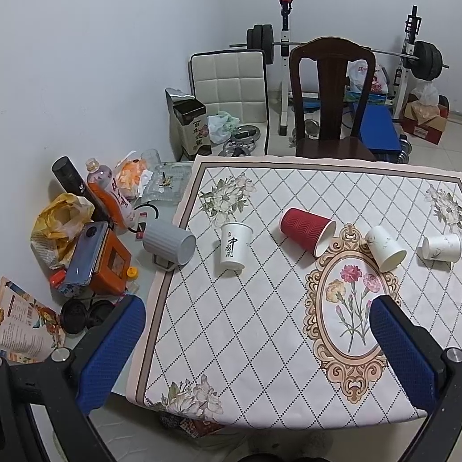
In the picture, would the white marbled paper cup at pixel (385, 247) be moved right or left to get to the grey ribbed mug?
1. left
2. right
1
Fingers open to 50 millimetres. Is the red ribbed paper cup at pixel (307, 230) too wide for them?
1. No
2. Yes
2
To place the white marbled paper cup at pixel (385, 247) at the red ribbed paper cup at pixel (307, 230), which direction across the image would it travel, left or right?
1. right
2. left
2
